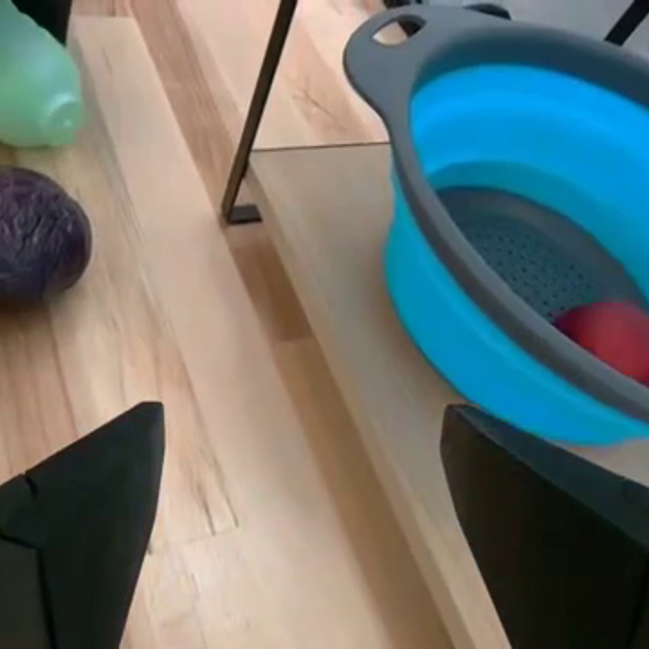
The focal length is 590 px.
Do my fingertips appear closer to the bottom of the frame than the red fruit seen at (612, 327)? Yes.
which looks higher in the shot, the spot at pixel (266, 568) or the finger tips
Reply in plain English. The finger tips are higher in the shot.
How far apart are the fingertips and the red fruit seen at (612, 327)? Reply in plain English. 17.4 centimeters from the fingertips.
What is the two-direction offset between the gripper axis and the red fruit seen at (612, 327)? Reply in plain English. The gripper should go 12.9 centimeters right and 2.3 centimeters down.
